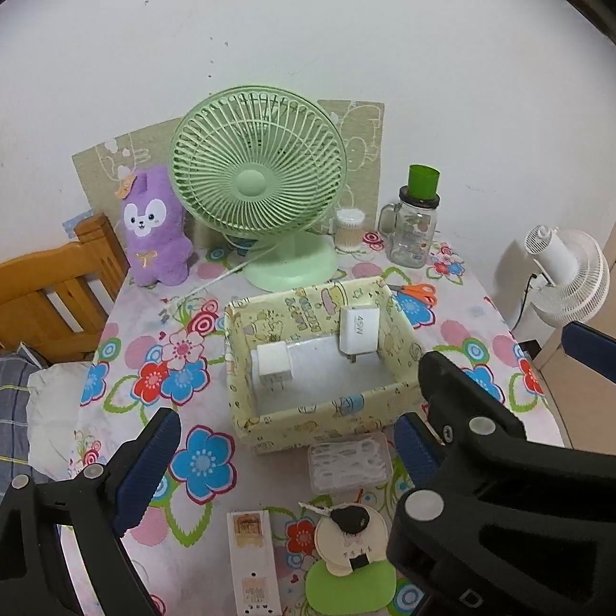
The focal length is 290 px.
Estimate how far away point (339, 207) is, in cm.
55.3
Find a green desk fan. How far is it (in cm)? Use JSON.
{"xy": [258, 190], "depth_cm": 29.9}
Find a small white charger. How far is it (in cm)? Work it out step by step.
Location: (275, 364)
Edges: (267, 343), (276, 383)
Apparent size = √((276 - 267)² + (383 - 343)²) = 41 px
Physical size ≈ 5.1 cm
Distance = focal length × physical size / apparent size = 290 × 5.1 / 41 = 36.1 cm
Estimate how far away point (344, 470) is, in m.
0.276
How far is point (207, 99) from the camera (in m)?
0.227
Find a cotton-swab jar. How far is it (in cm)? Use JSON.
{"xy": [349, 230], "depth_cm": 50.5}
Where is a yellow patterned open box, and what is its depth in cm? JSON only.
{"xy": [282, 429], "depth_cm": 25.0}
